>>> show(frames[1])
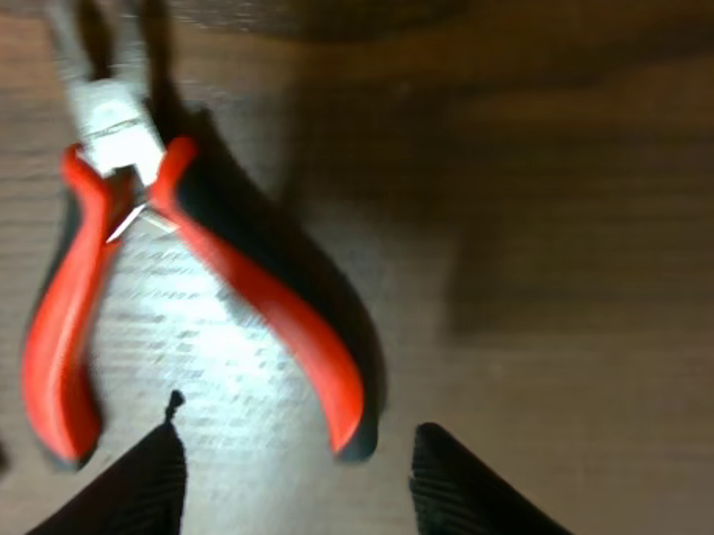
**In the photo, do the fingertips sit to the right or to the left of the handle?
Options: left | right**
right

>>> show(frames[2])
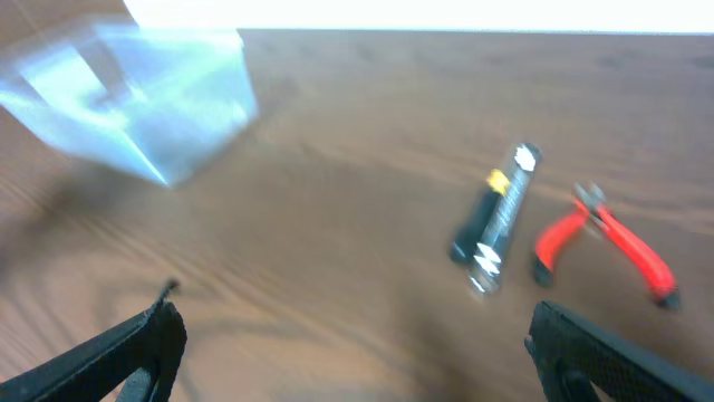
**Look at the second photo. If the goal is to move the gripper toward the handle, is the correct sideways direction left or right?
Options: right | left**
right

